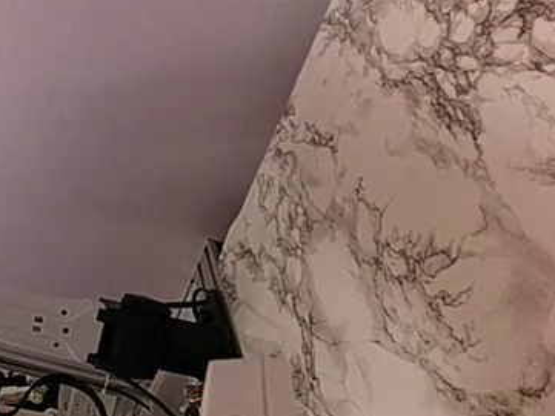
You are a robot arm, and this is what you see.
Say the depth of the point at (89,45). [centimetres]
roughly 61.6 centimetres

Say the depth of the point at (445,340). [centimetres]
roughly 28.6 centimetres

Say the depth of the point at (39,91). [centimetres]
roughly 62.2 centimetres

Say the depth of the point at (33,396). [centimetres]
roughly 122.3 centimetres

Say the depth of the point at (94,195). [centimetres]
roughly 69.8 centimetres

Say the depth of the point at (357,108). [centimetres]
roughly 47.3 centimetres

